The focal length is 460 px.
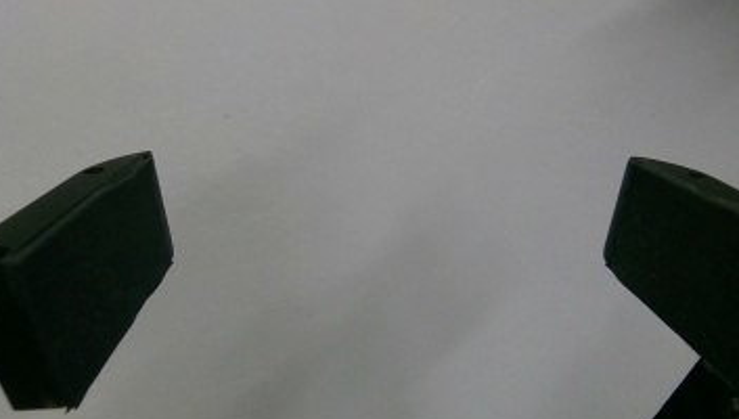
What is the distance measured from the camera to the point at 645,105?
0.24 metres

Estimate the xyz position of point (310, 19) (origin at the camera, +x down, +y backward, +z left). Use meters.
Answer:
(-0.104, -0.249, 0.032)

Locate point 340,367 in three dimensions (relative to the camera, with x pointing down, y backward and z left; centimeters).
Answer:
(5.4, -15.6, 1.0)

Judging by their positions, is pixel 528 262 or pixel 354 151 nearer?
pixel 528 262

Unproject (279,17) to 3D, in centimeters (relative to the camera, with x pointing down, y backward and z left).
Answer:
(-10.5, -24.8, 4.9)

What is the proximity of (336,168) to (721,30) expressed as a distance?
10.03 inches

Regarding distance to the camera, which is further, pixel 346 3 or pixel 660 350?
pixel 346 3

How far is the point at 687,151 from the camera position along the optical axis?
222mm

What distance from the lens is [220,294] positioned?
165mm

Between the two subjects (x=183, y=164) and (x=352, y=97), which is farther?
(x=352, y=97)

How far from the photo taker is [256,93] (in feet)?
0.71

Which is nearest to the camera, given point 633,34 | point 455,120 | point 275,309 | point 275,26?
point 275,309

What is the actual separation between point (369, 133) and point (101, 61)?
13.7 cm

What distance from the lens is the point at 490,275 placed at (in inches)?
7.03

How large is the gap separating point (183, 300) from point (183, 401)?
35 mm

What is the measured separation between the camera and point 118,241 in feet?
0.25

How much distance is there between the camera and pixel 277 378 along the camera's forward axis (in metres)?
0.15

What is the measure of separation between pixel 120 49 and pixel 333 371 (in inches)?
7.51

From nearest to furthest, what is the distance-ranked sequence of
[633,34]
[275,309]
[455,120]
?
[275,309] < [455,120] < [633,34]

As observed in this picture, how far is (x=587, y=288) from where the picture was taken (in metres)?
0.18

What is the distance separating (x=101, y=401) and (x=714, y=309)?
0.16m

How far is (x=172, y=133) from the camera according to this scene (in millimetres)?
202

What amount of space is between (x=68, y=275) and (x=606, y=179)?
211mm
